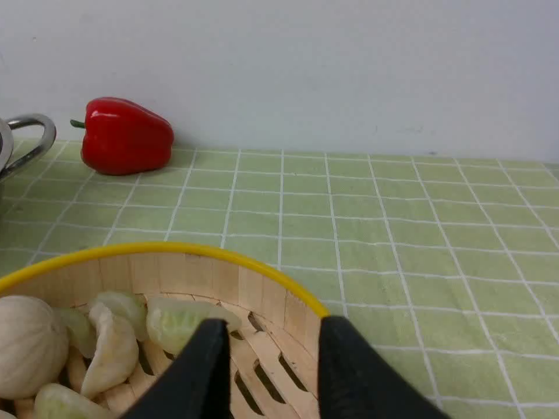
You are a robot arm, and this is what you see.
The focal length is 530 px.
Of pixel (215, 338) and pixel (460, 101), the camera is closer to pixel (215, 338).
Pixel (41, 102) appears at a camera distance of 558 millimeters.
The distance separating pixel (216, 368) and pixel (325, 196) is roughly 425 millimeters.
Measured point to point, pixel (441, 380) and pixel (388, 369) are 260 millimeters apart.
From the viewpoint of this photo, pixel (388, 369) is 91 millimeters away.
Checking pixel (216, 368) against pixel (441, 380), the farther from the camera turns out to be pixel (441, 380).
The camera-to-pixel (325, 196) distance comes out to 512 millimeters.
